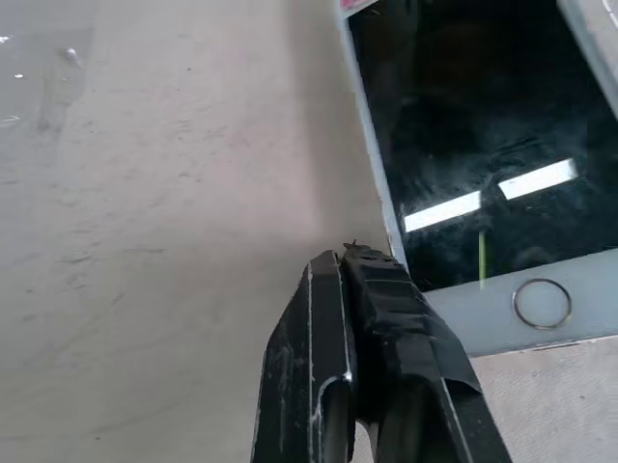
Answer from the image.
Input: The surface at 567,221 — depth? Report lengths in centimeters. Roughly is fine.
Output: 8
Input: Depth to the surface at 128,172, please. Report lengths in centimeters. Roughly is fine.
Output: 12
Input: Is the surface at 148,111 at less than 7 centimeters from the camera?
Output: No
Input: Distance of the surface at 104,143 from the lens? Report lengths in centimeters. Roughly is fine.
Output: 12
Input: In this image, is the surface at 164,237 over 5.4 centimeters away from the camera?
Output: Yes
